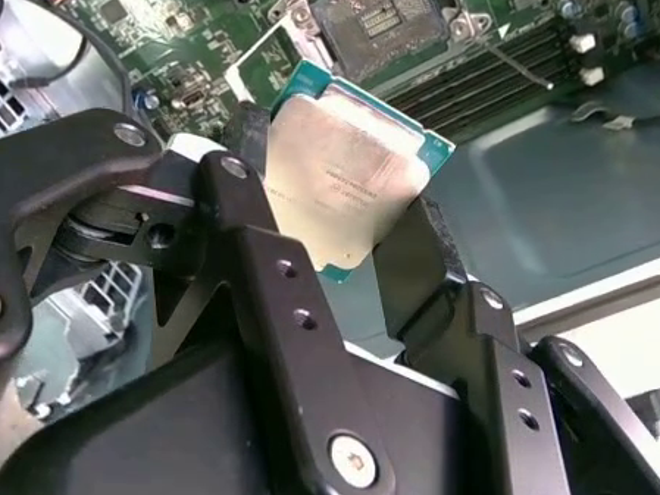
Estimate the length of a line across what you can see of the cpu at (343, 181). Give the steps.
Real size ~ 4.0 cm
Endpoints: (267, 135), (398, 214)
Size in the image = sqrt((398 - 267)**2 + (214 - 135)**2) = 153 px
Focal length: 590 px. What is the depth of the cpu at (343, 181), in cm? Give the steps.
Depth = focal length * real size / size in the image = 590 * 4.0 / 153 = 15.4 cm
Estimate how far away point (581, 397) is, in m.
0.10
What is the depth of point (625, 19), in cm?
29.9
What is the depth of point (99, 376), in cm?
34.0
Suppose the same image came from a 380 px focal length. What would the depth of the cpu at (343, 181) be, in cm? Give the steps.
Depth = focal length * real size / size in the image = 380 * 4.0 / 153 = 9.9 cm
